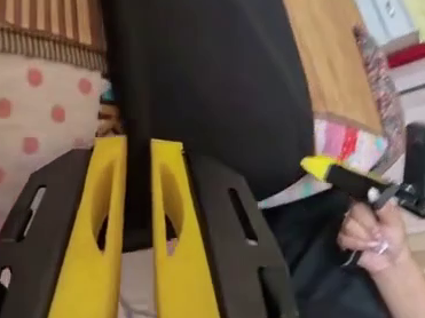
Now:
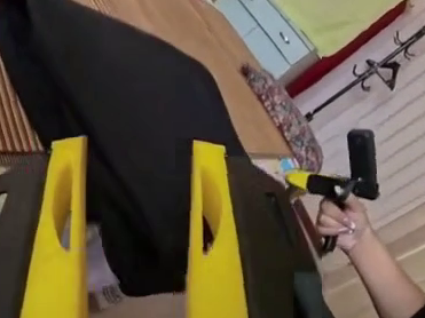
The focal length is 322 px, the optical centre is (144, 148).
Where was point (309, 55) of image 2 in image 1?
[411, 35]
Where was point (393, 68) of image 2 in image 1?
out of view
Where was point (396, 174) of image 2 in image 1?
out of view
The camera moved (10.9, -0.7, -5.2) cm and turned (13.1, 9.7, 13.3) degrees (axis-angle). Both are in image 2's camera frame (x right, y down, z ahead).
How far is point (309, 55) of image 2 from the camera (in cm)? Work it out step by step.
Same point in image 1: (411, 35)
Lens distortion: too large to triangulate
Estimated depth ≈ 239.3 cm
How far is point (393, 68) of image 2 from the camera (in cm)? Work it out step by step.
Same point in image 1: out of view, so can't triangulate
Estimated depth ≈ 220.7 cm
